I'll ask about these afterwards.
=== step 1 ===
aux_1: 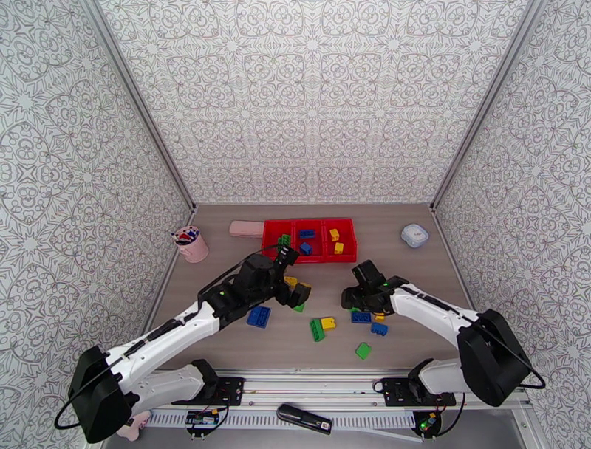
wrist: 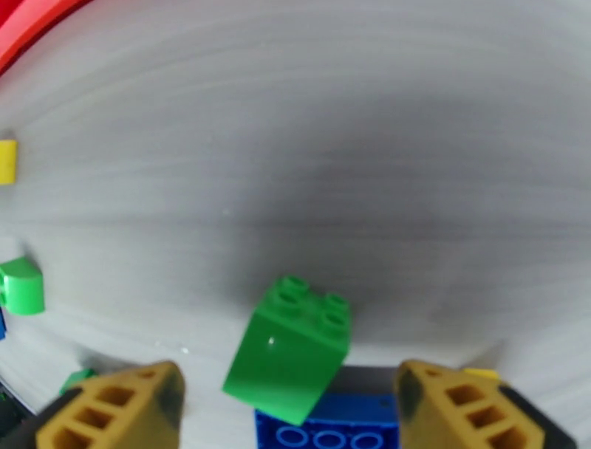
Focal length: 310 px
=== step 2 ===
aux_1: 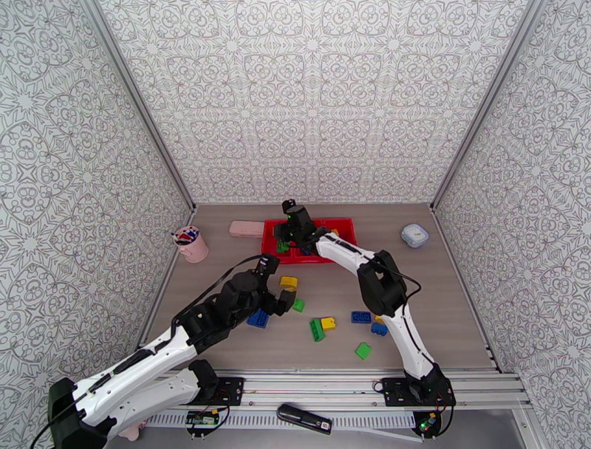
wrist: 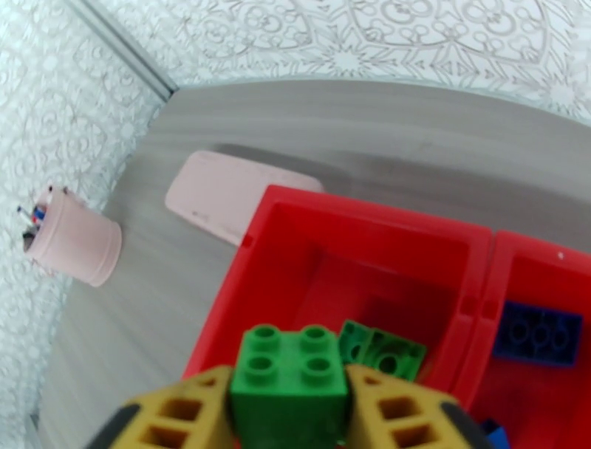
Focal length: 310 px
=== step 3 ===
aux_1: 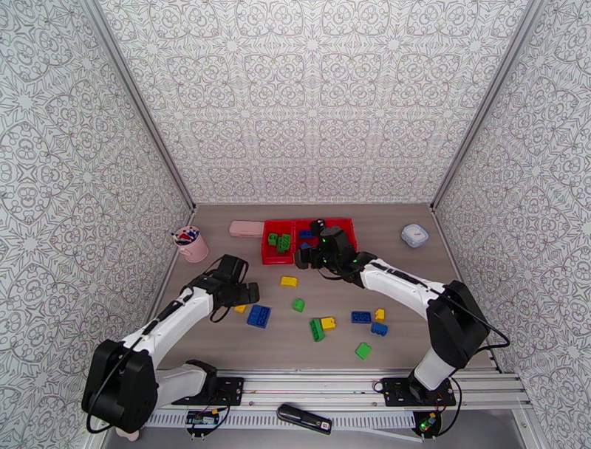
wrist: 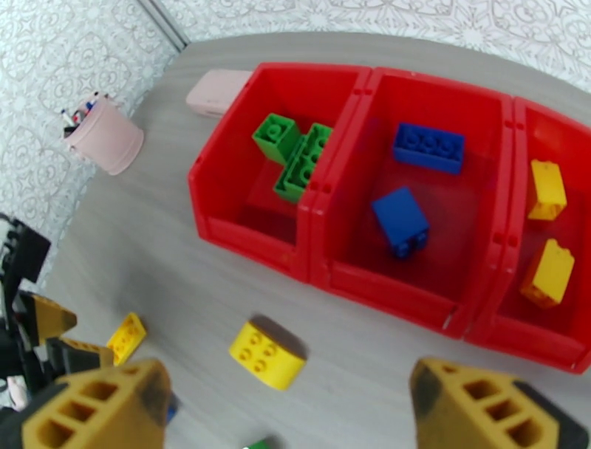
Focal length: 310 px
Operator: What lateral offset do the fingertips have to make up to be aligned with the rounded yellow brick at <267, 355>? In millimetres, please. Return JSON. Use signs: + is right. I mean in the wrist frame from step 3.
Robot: {"right_mm": -22}
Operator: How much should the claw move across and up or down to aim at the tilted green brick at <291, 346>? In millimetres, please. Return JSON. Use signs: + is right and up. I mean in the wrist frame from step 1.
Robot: {"right_mm": -3, "up_mm": 14}
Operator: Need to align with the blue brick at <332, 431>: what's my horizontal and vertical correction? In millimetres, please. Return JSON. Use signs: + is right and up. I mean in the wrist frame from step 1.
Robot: {"right_mm": 14, "up_mm": -35}
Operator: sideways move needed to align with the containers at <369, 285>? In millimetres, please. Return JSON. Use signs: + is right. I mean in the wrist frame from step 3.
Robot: {"right_mm": 49}
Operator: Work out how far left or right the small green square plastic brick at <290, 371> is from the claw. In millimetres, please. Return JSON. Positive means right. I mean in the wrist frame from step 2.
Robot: {"right_mm": -3}
